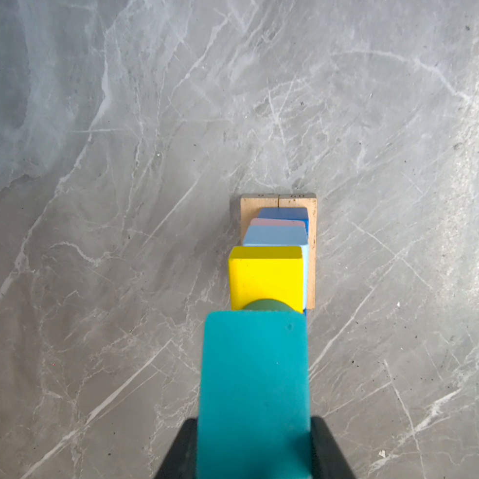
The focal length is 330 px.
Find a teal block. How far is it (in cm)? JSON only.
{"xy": [254, 415], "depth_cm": 8.5}
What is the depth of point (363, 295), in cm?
24.1
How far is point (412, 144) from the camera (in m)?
0.205
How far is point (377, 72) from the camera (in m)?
0.195
